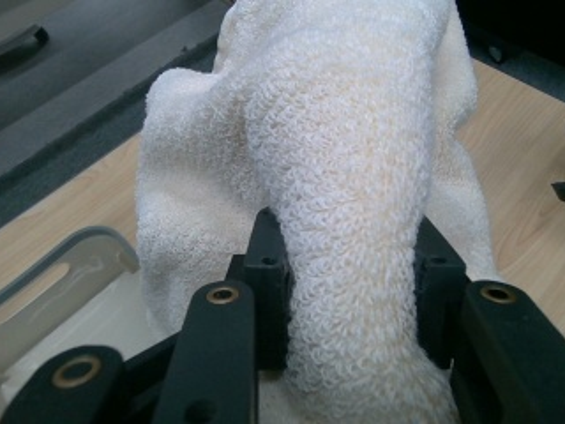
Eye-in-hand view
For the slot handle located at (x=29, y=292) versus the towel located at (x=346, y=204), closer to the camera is the towel.
